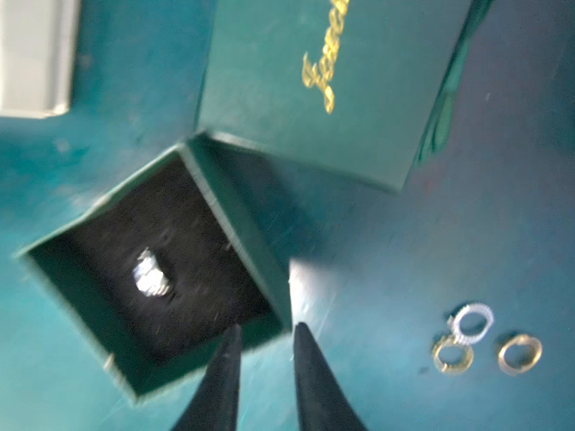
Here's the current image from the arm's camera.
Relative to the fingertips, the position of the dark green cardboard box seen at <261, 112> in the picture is higher.
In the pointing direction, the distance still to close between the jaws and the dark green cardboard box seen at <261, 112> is 3cm.
